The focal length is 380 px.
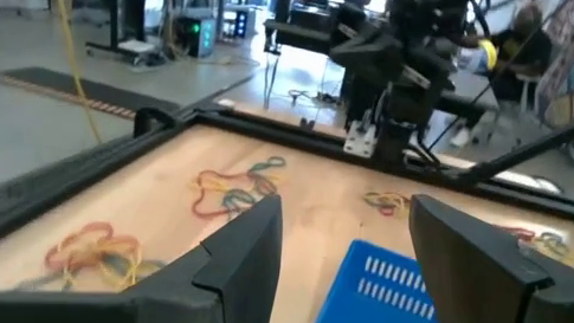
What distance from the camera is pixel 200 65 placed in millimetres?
4527

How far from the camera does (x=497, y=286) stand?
0.211 ft

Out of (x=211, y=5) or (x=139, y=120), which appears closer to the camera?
(x=139, y=120)

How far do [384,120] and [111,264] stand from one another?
467 mm

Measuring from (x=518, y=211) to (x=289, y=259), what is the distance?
435 mm

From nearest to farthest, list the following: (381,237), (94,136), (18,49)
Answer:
(381,237) < (94,136) < (18,49)

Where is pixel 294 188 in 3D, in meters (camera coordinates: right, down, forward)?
(0.011, 0.040, 0.570)

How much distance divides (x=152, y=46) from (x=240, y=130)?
3.939 m

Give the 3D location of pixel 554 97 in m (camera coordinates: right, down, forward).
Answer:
(3.064, -0.731, 4.158)

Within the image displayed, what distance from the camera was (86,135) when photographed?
100.05 inches

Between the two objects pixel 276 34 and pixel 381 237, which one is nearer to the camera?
pixel 381 237

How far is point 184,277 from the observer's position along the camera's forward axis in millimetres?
64

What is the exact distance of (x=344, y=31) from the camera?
1.685 ft

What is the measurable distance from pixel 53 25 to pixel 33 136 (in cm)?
341.3

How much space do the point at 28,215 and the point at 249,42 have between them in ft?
17.572

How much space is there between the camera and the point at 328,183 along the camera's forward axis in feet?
1.969

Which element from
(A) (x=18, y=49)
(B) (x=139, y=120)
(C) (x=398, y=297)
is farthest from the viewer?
(A) (x=18, y=49)

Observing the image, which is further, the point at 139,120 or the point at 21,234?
the point at 139,120

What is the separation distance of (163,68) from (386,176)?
3.979 metres

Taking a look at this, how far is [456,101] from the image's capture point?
1.095 metres

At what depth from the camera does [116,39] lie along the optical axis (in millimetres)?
4177

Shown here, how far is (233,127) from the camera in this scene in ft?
2.378

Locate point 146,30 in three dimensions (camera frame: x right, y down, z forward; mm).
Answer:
(-1611, -1512, 4457)
